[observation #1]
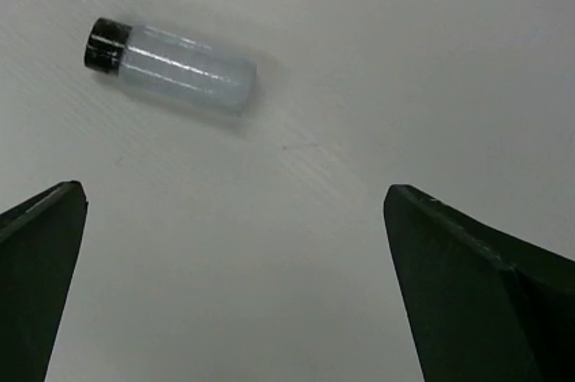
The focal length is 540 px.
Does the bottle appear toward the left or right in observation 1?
Left
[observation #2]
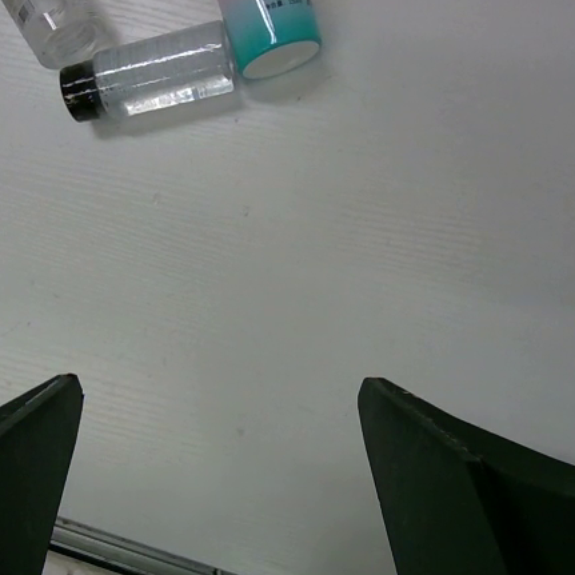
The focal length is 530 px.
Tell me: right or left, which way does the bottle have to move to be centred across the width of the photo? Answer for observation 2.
Right
